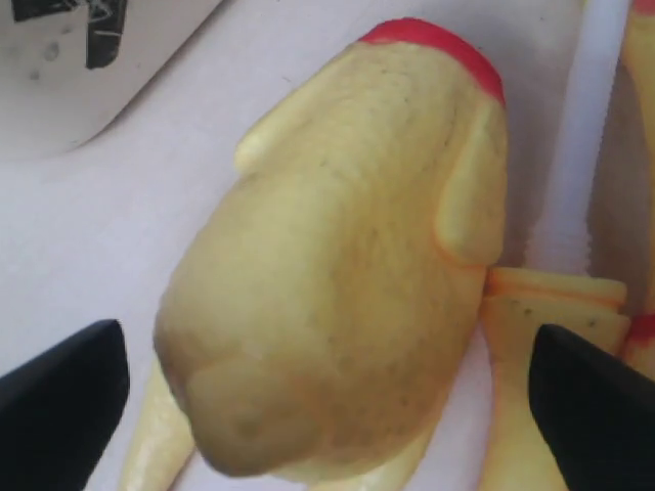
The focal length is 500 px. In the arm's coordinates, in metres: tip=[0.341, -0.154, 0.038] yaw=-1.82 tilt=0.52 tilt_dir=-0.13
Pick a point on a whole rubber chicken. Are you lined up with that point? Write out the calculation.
Whole rubber chicken: pixel (317, 317)
Going straight down, the gripper lands at: (333, 356)
Gap right in the image: about -0.002 m
Gap up in the image: about 0.010 m
Image right, in the arm's axes = (cos(yaw), sin(yaw)) = (cos(-1.82), sin(-1.82)) = (-0.247, -0.969)
Image up, in the arm's axes = (-sin(yaw), cos(yaw)) = (0.969, -0.247)
Move = gap right * image right + gap up * image up = -0.002 * (-0.247, -0.969) + 0.010 * (0.969, -0.247) = (0.010, -0.001) m
New position = tip + move = (0.341, -0.154) + (0.010, -0.001) = (0.351, -0.155) m
Distance to move = sqrt(0.010^2 + (-0.001)^2) = 0.010 m
Lined up (within 0.02 m)? 0.010 < 0.02, so yes
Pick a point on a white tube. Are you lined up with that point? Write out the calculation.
White tube: pixel (558, 242)
Going straight down, the gripper lands at: (333, 356)
Gap right in the image: about 0.064 m
Gap up in the image: about 0.031 m
Image right, in the arm's axes = (cos(yaw), sin(yaw)) = (cos(-1.82), sin(-1.82)) = (-0.247, -0.969)
Image up, in the arm's axes = (-sin(yaw), cos(yaw)) = (0.969, -0.247)
Move = gap right * image right + gap up * image up = 0.064 * (-0.247, -0.969) + 0.031 * (0.969, -0.247) = (0.014, -0.070) m
New position = tip + move = (0.341, -0.154) + (0.014, -0.070) = (0.355, -0.224) m
Distance to move = sqrt(0.014^2 + (-0.070)^2) = 0.071 m
Lined up (within 0.02 m)? 0.071 >= 0.02, so no
